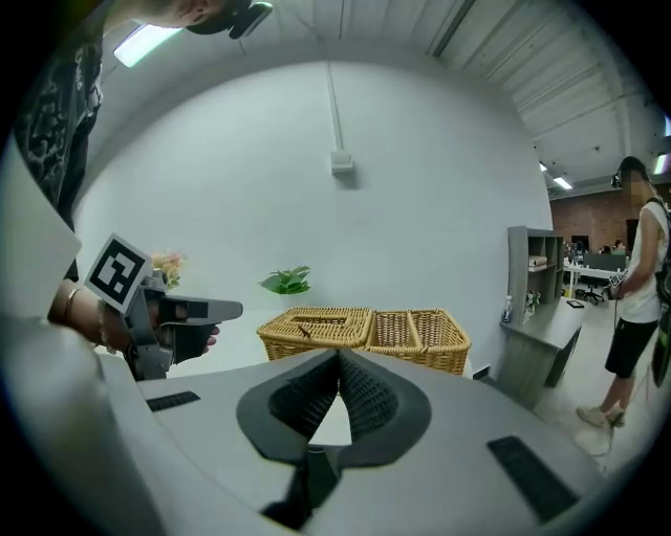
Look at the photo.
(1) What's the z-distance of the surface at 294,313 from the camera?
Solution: Roughly 314 millimetres.
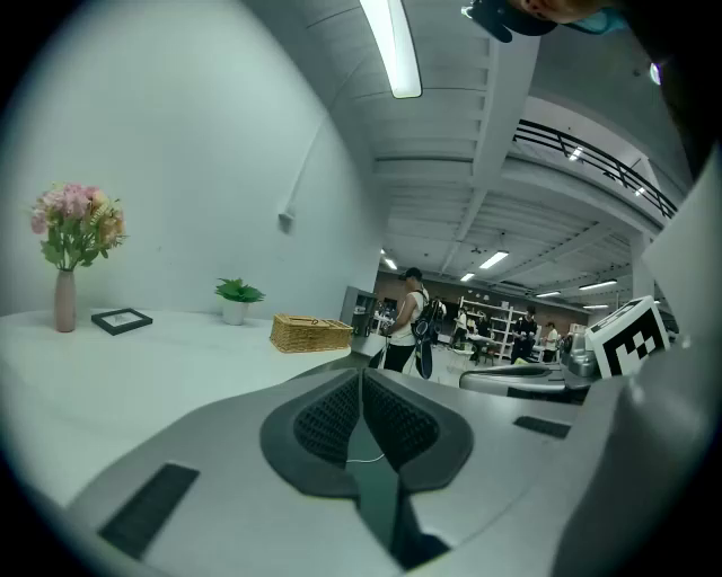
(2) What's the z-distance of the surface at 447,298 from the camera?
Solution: Roughly 4687 millimetres.
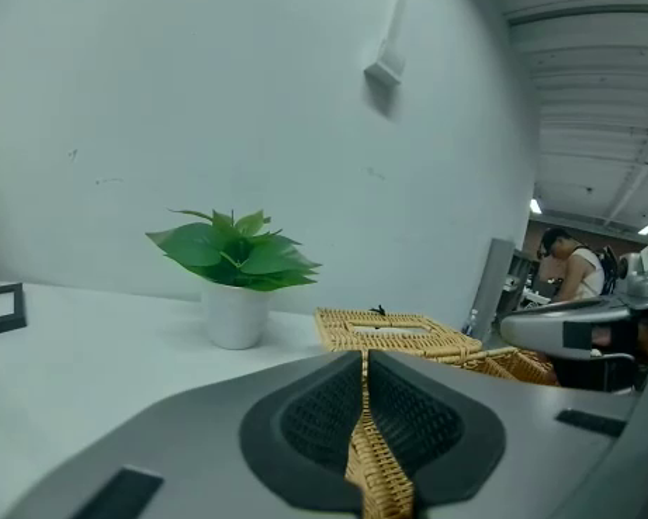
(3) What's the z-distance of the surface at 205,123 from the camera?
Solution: Roughly 306 millimetres.
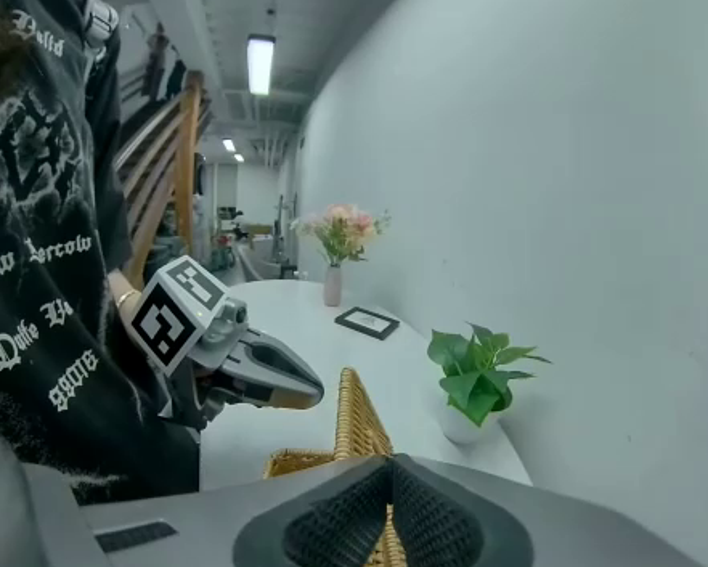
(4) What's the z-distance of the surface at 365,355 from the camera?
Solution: Roughly 552 millimetres.
